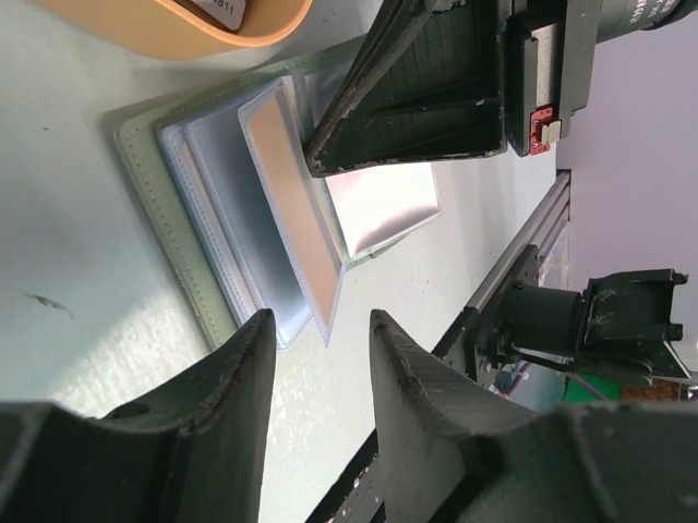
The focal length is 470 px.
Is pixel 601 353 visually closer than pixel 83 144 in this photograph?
No

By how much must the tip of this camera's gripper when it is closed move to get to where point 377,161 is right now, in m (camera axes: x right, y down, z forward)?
(0.021, -0.061, 0.051)

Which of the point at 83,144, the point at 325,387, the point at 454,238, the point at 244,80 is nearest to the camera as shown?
the point at 83,144

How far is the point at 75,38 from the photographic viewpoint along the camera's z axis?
5.00 inches

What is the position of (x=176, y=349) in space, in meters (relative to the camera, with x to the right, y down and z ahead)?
(-0.062, 0.031, 0.164)

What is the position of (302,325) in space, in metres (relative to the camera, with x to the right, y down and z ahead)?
(-0.021, 0.028, 0.205)

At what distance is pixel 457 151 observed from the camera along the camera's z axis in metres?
0.19

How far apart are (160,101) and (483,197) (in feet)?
1.04

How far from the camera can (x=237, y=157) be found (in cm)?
16.4

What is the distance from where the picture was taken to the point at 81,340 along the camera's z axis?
0.14 meters

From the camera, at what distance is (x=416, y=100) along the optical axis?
0.18 meters

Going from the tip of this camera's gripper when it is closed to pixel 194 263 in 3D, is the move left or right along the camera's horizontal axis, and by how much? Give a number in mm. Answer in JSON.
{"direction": "left", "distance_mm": 45}

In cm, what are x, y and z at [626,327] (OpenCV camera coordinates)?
(22.2, 5.3, 38.3)

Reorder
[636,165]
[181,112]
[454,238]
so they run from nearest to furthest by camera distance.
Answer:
[181,112]
[454,238]
[636,165]

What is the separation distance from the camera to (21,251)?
4.74 inches

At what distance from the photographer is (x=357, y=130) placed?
19.0 centimetres

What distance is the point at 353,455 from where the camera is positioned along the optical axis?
0.27 m

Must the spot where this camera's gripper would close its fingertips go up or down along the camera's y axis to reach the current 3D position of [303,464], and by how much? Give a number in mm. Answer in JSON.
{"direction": "down", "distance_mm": 84}

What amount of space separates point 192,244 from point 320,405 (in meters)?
0.12

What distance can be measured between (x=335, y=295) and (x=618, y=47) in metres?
0.58

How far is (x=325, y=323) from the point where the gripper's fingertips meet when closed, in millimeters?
46

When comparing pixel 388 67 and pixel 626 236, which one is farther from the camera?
pixel 626 236

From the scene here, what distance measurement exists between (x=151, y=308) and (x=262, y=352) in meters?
0.06

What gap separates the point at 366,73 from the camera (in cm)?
17.3

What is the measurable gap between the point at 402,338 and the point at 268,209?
84 millimetres

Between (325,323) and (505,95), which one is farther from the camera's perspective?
(325,323)

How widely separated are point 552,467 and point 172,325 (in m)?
0.15
